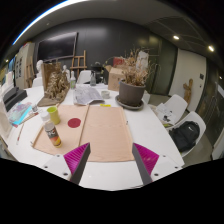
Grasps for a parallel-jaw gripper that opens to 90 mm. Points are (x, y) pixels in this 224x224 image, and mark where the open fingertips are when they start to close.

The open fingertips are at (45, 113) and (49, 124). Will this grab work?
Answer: Yes

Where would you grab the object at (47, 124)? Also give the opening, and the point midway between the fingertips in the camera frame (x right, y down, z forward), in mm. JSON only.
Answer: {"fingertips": [[40, 123], [52, 117]], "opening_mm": 62, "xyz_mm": [-265, 36, 275]}

